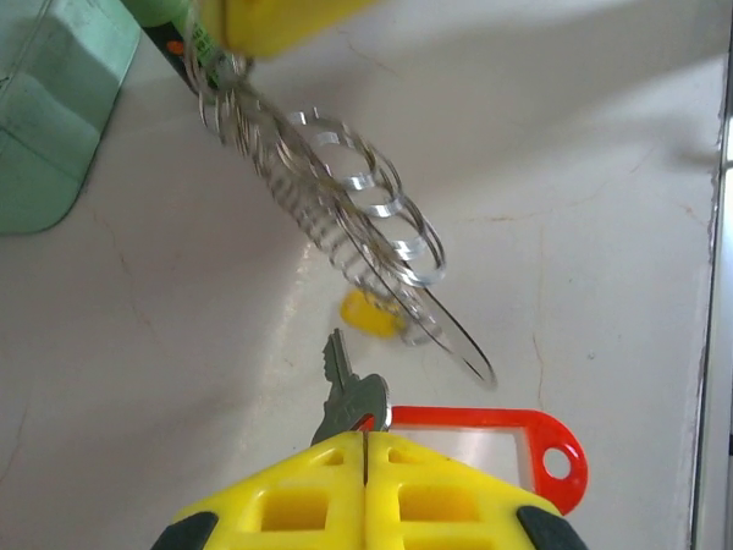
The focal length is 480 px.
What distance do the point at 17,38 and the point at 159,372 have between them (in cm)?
29.0

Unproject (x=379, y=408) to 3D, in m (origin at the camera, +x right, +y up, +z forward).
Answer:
(0.003, -0.029, 0.102)

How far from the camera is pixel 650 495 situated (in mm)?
234

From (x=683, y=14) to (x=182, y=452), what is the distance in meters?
0.45

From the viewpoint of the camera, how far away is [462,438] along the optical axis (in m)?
0.27

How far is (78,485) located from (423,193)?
0.994 feet

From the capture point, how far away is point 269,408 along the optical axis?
300 millimetres

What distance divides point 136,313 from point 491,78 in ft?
1.03

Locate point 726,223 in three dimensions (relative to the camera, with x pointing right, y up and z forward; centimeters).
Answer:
(20.5, 3.0, 27.4)

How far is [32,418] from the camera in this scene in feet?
1.12

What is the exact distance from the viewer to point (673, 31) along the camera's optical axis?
330 mm

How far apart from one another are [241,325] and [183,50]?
21.5 cm

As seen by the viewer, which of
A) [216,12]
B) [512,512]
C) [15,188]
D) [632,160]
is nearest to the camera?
[512,512]

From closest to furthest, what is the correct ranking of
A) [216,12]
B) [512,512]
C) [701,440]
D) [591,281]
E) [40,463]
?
[512,512] → [216,12] → [701,440] → [591,281] → [40,463]

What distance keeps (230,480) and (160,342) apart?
0.11 metres

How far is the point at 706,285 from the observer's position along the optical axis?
26.4 cm

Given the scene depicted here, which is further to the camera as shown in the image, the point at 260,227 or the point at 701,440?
the point at 260,227

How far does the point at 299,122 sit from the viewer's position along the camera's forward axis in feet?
1.24

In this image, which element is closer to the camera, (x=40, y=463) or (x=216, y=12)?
(x=216, y=12)

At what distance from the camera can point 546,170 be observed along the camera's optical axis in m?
0.31

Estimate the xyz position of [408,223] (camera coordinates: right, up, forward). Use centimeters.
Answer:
(2.8, 3.5, 32.4)

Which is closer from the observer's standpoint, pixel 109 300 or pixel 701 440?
pixel 701 440

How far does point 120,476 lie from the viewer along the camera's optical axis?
308mm
